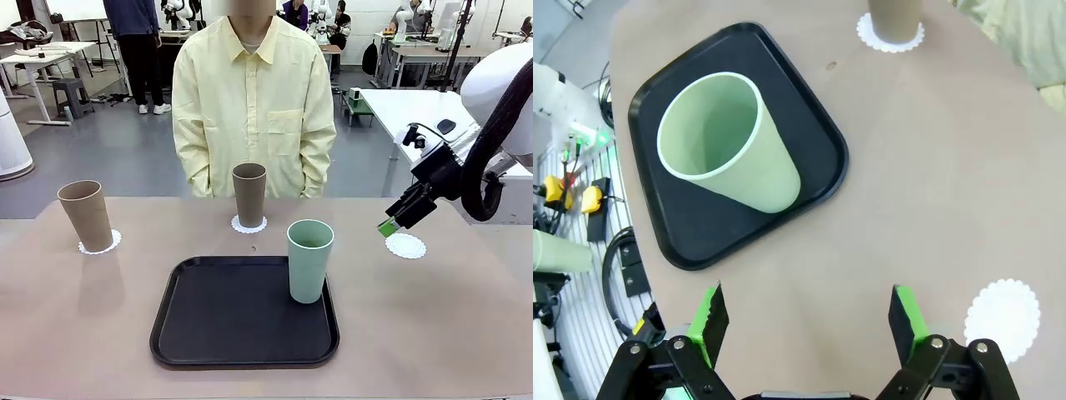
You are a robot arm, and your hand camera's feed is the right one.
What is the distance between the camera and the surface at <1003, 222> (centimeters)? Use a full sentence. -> In camera coordinates, the surface at <1003, 222> has a depth of 28.4 centimeters.
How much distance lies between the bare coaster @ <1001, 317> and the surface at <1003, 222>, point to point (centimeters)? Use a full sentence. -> The segment joining the bare coaster @ <1001, 317> and the surface at <1003, 222> has a length of 10.4 centimeters.
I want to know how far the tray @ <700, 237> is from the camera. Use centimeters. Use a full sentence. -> The range from the camera to the tray @ <700, 237> is 36.4 centimeters.
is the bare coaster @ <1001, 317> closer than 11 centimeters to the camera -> no
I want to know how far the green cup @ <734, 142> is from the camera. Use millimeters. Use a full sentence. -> The camera sees the green cup @ <734, 142> at a depth of 292 millimeters.
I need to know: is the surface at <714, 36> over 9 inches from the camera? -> yes
